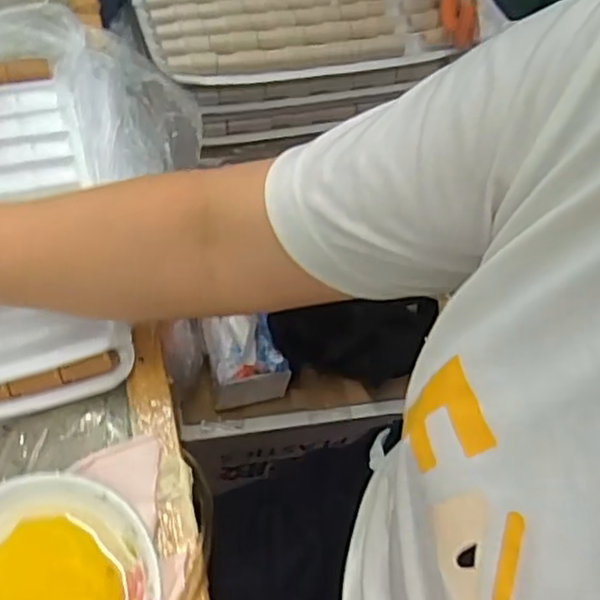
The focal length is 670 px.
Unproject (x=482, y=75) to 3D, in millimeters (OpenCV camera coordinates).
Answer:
(67, -85, 261)

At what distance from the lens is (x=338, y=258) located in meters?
0.328

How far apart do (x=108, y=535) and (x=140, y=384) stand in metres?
0.098

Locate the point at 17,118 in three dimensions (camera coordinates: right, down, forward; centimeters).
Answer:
(-23.9, -15.3, 53.8)

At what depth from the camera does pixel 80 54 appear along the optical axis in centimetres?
54.8

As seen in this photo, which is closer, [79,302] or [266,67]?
[79,302]

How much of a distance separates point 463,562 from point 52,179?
1.317 ft

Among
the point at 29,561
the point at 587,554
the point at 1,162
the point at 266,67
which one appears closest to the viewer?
the point at 587,554

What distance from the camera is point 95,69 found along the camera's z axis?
0.536m

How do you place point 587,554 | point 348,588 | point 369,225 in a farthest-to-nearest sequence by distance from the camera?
1. point 348,588
2. point 369,225
3. point 587,554

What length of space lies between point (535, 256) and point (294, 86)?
619 millimetres

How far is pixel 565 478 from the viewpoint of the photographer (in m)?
0.236

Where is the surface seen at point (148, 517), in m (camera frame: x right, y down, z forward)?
(-0.090, 0.128, 0.389)

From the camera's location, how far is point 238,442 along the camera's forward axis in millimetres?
846

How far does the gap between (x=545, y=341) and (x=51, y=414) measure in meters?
0.329

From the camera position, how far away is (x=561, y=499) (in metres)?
0.237

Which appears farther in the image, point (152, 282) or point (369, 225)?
point (152, 282)

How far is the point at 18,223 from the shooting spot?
1.196 feet

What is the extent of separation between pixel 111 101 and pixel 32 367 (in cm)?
22.6

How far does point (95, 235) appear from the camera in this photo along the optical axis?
0.369 meters

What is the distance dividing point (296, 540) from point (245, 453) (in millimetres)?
454

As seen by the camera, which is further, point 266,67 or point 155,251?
point 266,67

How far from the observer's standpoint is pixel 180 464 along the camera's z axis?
16.34 inches
